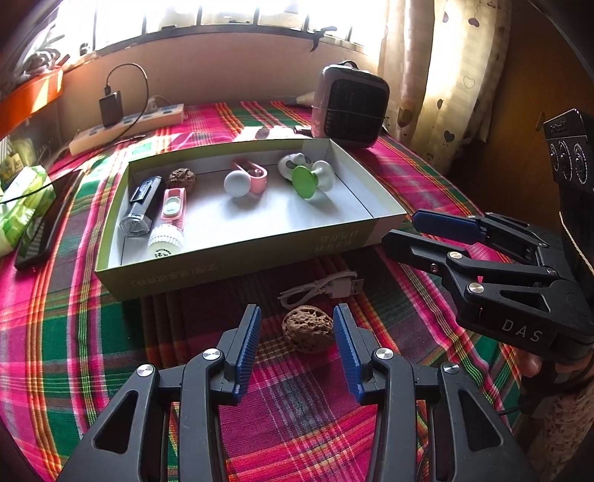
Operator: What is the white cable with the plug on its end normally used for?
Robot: Charging or connecting devices
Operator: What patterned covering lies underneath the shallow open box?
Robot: Tablecloth
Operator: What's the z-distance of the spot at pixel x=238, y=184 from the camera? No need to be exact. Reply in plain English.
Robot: In this image, the depth of the spot at pixel x=238, y=184 is roughly 20 centimetres.
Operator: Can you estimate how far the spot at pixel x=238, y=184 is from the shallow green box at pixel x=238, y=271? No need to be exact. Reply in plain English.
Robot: In the real scene, the shallow green box at pixel x=238, y=271 and the spot at pixel x=238, y=184 are separated by 9 centimetres, point to point.
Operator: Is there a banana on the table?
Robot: No, there isn't.
